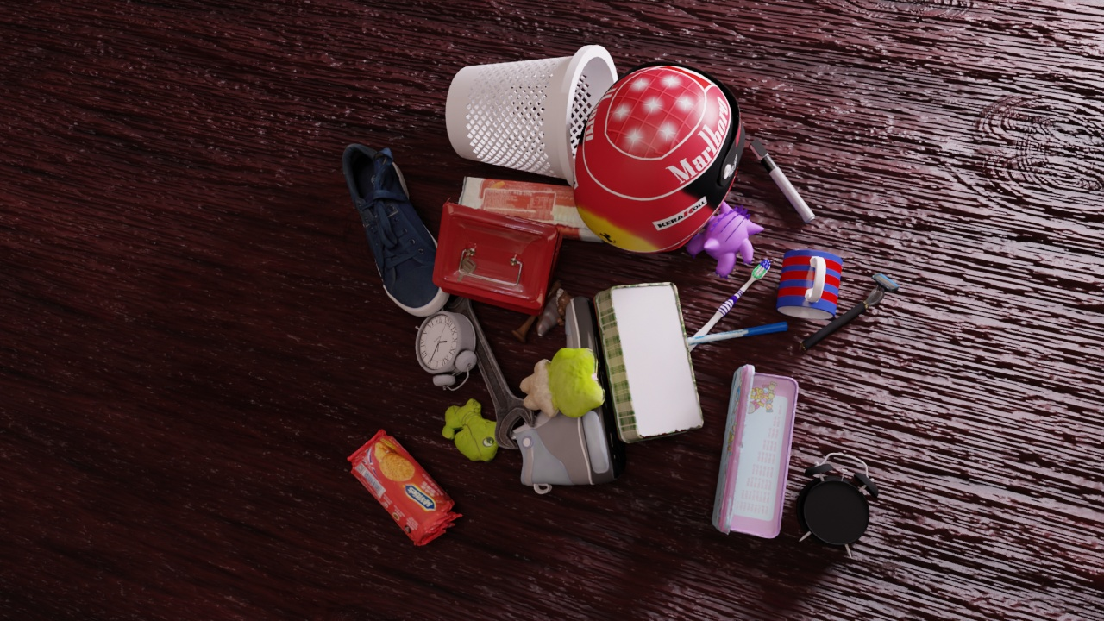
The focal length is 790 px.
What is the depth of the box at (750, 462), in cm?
100.9
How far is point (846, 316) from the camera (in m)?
1.04
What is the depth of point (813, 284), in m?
0.99
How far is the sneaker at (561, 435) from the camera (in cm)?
108.8
